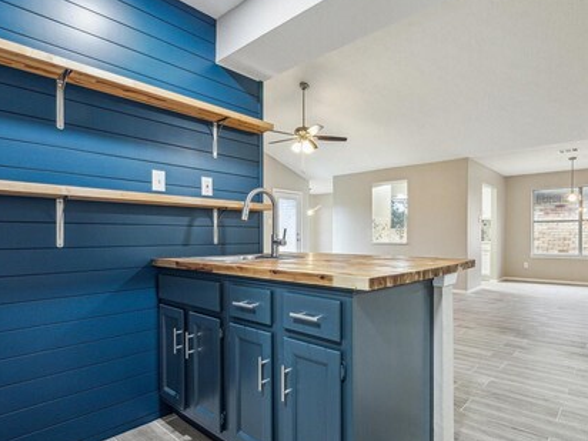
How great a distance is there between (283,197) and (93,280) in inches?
254

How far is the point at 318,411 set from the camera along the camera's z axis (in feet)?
4.21

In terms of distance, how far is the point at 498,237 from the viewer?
26.3 feet

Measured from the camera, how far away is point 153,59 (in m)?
2.31

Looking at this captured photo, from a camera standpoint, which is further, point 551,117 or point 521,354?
point 551,117

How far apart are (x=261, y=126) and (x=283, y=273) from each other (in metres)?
1.49

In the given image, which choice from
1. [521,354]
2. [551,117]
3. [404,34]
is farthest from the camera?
[551,117]

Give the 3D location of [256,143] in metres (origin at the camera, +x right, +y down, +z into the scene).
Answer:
(-0.26, -0.56, 2.76)

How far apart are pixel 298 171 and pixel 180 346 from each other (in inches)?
270

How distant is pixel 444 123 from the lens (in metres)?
5.34

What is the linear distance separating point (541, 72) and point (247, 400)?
14.6 ft

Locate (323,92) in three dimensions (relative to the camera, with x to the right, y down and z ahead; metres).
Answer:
(0.44, -1.76, 5.12)

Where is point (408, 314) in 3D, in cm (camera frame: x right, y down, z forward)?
(48, 39, 145)

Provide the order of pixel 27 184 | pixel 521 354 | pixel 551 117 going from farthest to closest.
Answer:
pixel 551 117
pixel 521 354
pixel 27 184

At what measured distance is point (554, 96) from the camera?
13.8 ft

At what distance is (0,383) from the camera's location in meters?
1.78

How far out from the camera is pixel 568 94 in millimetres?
4141

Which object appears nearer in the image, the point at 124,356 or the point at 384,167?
the point at 124,356

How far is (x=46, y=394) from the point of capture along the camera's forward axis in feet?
6.21

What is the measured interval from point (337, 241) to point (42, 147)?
23.1 feet

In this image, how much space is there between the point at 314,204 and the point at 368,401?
980 cm

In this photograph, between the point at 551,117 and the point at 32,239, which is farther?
the point at 551,117

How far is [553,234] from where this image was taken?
25.0 feet
